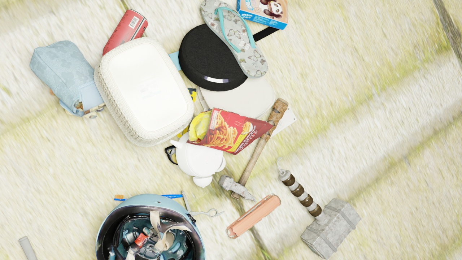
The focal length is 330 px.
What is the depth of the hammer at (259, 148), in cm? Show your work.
Edge pixels: (284, 100), (232, 196)
Real span across the line of sight ≈ 31.9 cm
Span in the image = √((284 − 232)² + (196 − 100)²) = 109 px
Distance = focal length × real span / span in the image = 330 × 31.9 / 109 = 96.6 cm
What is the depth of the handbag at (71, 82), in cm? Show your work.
Edge pixels: (43, 46), (97, 111)
Real span across the line of sight ≈ 20.0 cm
Span in the image = √((97 − 43)² + (111 − 46)²) = 85 px
Distance = focal length × real span / span in the image = 330 × 20.0 / 85 = 77.6 cm
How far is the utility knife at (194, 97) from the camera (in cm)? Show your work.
Edge pixels: (192, 88), (181, 137)
Real span across the line of sight ≈ 13.9 cm
Span in the image = √((192 − 181)² + (137 − 88)²) = 50 px
Distance = focal length × real span / span in the image = 330 × 13.9 / 50 = 91.7 cm
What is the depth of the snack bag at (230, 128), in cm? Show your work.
Edge pixels: (188, 142), (272, 125)
Real span across the line of sight ≈ 21.9 cm
Span in the image = √((272 − 188)² + (142 − 125)²) = 86 px
Distance = focal length × real span / span in the image = 330 × 21.9 / 86 = 84.0 cm
